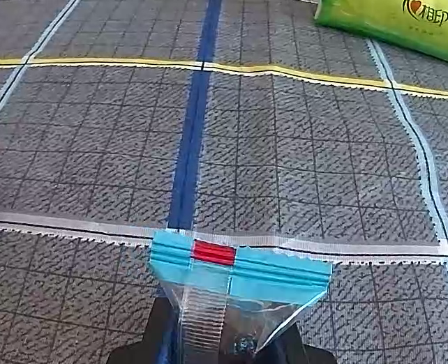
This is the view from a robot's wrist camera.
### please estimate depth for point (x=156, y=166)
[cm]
17.1 cm, roughly.

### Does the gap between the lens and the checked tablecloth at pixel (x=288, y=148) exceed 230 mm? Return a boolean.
false

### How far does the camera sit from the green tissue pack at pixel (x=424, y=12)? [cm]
Roughly 22.3 cm from the viewpoint.

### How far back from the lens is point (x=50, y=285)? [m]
Somewhere near 0.133 m.

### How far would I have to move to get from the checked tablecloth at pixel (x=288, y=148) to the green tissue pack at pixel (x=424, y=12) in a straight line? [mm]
About 135 mm apart.

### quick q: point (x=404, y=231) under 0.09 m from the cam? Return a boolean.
false

